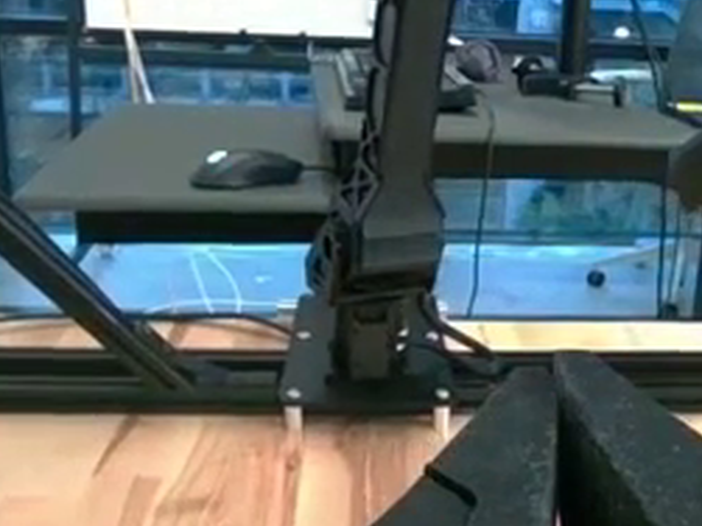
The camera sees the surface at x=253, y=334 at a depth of 797 millimetres.
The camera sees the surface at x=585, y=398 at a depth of 87 millimetres.
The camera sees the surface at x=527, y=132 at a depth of 1062 millimetres.
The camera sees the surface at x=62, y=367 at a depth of 719 millimetres.
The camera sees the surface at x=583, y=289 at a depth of 3160 millimetres.
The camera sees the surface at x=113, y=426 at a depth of 667 millimetres.
